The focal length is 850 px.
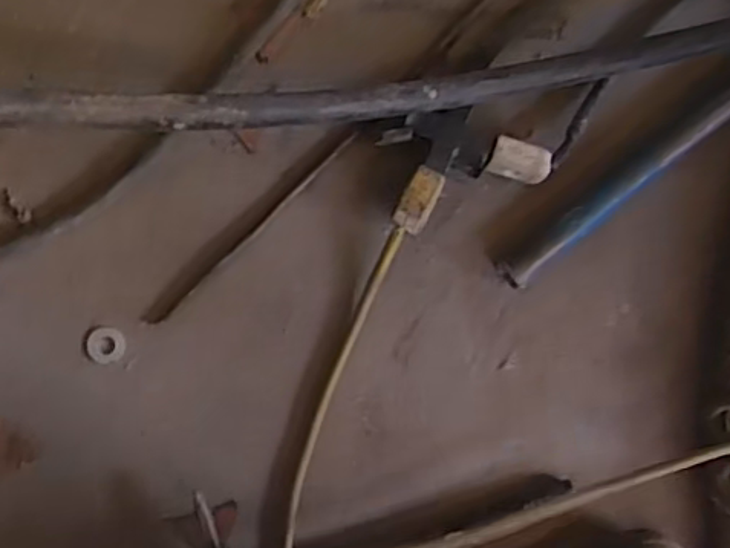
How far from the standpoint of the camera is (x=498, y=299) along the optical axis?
58.8 cm

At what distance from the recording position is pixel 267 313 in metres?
0.567

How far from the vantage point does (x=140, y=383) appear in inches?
21.87

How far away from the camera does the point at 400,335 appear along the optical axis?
0.578 metres

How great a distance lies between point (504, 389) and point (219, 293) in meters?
0.206

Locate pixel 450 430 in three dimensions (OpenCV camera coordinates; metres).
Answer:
(0.058, 0.107, 0.580)

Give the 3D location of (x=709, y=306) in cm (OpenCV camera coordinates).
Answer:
(23.9, 2.3, 58.7)

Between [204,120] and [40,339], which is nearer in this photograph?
[204,120]

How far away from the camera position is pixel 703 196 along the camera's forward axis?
62.2cm

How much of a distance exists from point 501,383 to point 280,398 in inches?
5.99

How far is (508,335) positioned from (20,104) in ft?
1.138

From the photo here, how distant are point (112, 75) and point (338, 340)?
0.229m

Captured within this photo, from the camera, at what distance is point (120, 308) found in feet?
1.818

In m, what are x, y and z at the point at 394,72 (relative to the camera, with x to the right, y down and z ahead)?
(0.020, -0.136, 0.578)

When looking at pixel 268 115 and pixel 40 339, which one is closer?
pixel 268 115

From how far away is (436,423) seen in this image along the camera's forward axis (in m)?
0.578

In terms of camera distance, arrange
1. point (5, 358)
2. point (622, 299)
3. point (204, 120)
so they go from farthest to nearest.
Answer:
point (622, 299) → point (5, 358) → point (204, 120)

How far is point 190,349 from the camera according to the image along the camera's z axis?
561 mm

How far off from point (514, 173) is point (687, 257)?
0.472 ft

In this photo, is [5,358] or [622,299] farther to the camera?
[622,299]

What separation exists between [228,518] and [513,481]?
192 mm

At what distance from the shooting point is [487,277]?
23.11 inches

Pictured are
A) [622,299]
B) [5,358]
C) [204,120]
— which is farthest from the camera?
[622,299]
